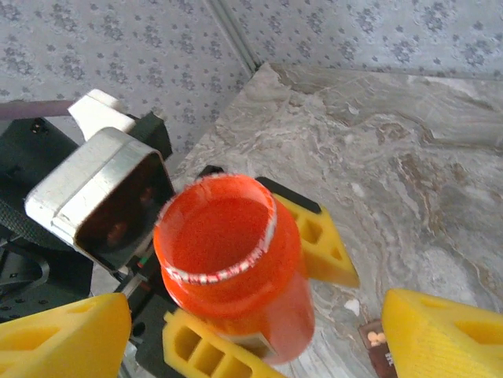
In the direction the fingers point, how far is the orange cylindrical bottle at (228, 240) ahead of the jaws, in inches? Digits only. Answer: 1.2
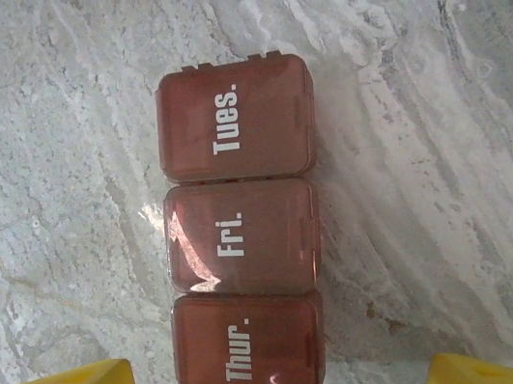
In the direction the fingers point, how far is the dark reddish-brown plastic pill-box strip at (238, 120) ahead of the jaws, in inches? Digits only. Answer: 1.0
